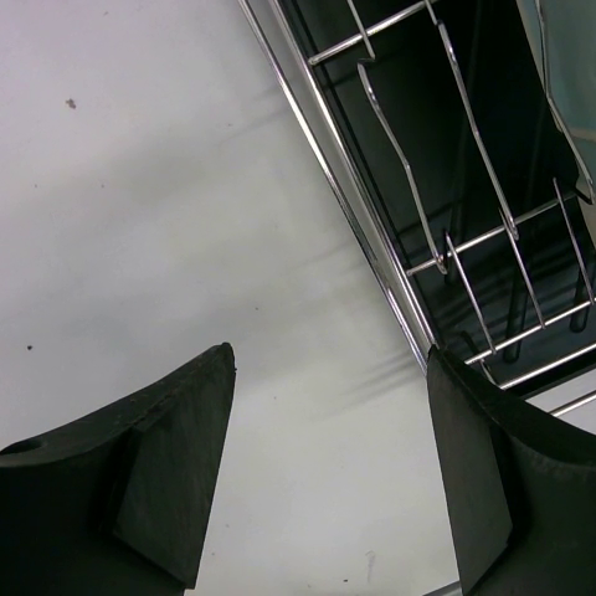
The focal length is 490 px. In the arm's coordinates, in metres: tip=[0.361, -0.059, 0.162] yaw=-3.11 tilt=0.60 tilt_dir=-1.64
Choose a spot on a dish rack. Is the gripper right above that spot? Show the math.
Dish rack: at (451, 162)
Spot straight below the gripper: (322, 260)
Gap right in the image ≈ 0.070 m
Gap up in the image ≈ 0.057 m
Image right, in the arm's axes = (cos(yaw), sin(yaw)) = (cos(-3.11), sin(-3.11)) = (-1.000, -0.032)
Image up, in the arm's axes = (-sin(yaw), cos(yaw)) = (0.032, -1.000)
Move = gap right · image right + gap up · image up = 0.070 · (-1.000, -0.032) + 0.057 · (0.032, -1.000) = (-0.068, -0.059) m
Goal = tip + move = (0.361, -0.059) + (-0.068, -0.059) = (0.293, -0.118) m
Length of the move = √((-0.068)² + (-0.059)²) = 0.090 m
Lined up (within 0.02 m)? 0.090 ≥ 0.02, so no
